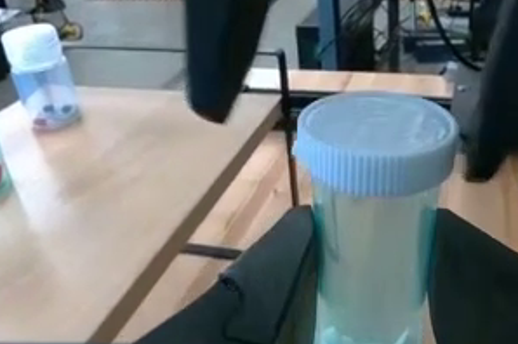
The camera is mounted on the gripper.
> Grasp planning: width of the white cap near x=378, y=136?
2.5 cm
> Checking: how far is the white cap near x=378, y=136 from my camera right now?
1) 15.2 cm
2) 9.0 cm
2) 9.0 cm
